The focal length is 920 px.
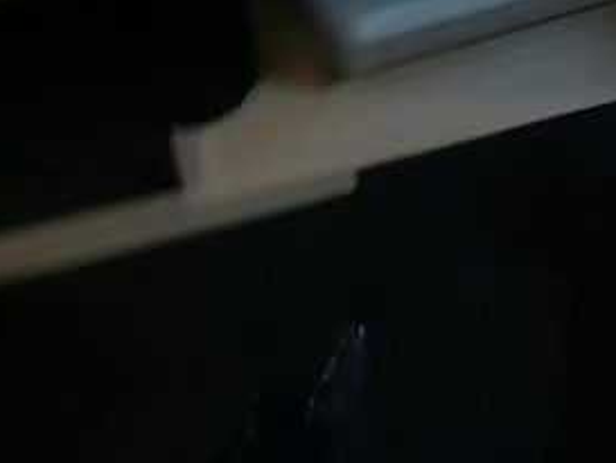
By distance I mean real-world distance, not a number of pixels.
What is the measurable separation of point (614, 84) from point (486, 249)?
160mm

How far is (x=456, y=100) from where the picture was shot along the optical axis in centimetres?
69.1

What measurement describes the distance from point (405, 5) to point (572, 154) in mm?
170

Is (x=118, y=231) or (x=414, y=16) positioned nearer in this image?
(x=414, y=16)

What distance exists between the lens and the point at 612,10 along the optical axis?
0.674m

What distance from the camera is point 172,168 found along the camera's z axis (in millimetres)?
732

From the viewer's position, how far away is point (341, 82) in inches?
27.71

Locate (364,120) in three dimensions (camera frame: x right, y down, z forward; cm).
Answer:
(4.4, -8.5, 70.5)

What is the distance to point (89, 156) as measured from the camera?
0.747m

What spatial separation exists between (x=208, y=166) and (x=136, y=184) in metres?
0.058

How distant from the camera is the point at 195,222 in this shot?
724mm

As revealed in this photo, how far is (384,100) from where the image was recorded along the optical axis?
703 millimetres

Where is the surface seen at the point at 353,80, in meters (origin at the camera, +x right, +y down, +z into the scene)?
(0.036, -0.117, 0.708)

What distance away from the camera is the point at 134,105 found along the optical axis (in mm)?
744

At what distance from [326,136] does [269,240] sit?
0.297ft

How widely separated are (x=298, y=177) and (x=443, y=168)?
0.111 metres

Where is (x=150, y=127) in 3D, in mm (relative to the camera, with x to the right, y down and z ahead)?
(-120, -81, 739)

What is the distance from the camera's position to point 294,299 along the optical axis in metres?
0.701

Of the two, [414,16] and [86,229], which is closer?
[414,16]

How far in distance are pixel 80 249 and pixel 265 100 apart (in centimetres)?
18.3
